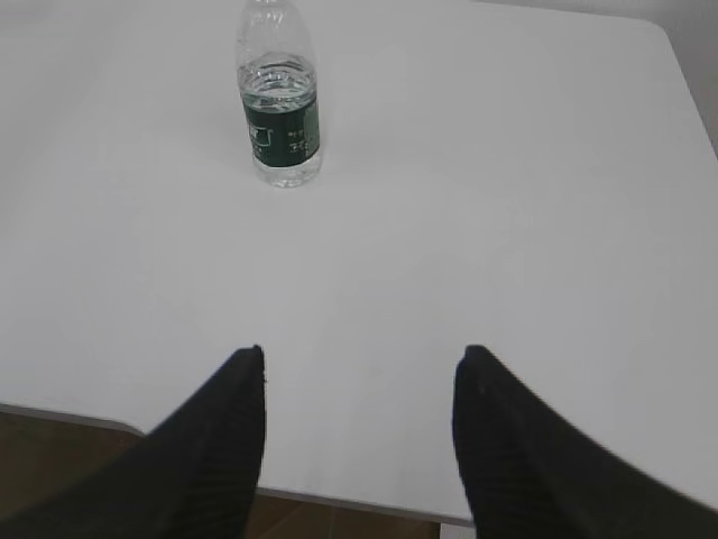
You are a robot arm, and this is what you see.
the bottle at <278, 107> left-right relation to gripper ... left
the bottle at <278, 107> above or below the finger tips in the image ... above
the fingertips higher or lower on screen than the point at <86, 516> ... higher
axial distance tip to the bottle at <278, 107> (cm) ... 31.3
